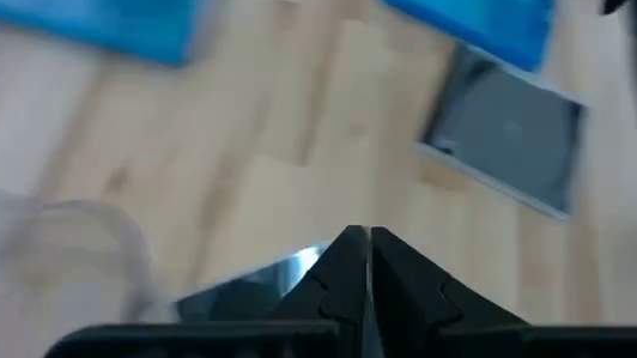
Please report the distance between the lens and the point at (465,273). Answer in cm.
Close to 29.3 cm.
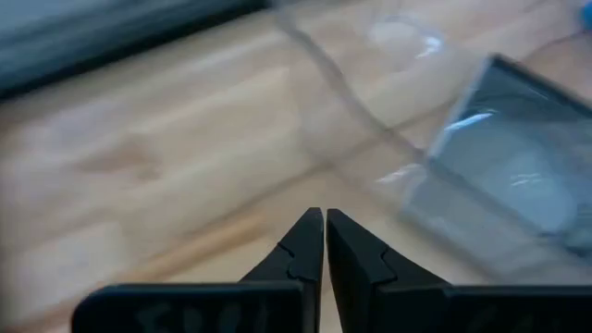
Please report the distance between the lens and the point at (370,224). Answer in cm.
Close to 19.4 cm.
